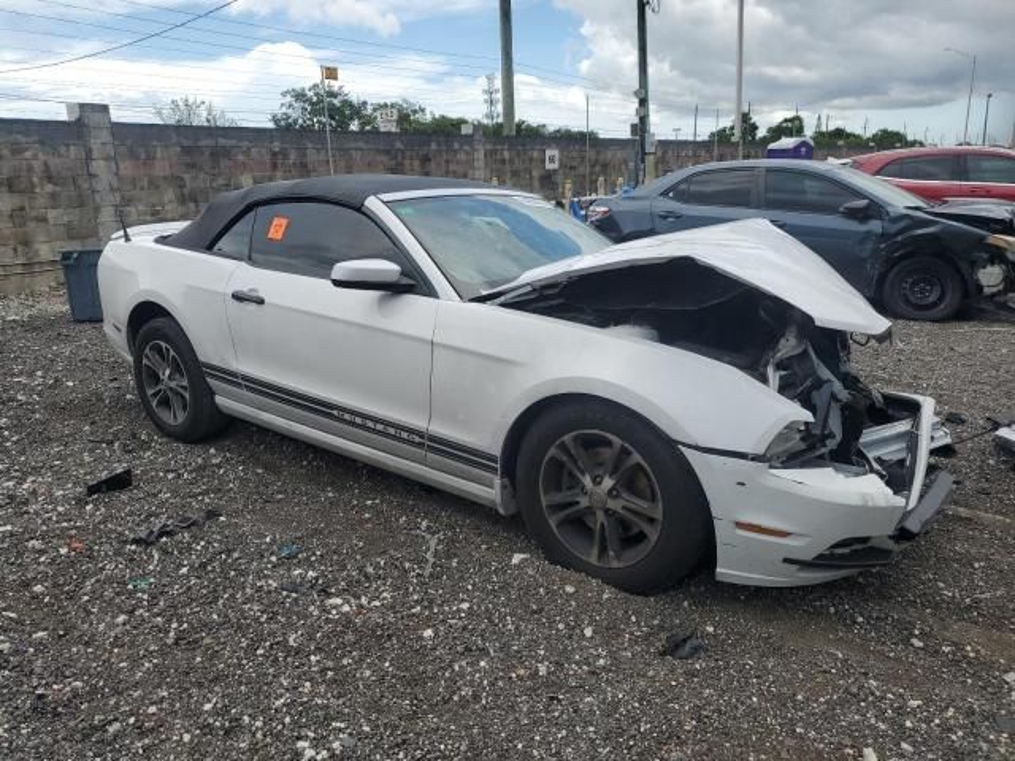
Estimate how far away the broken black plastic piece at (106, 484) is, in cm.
402.7
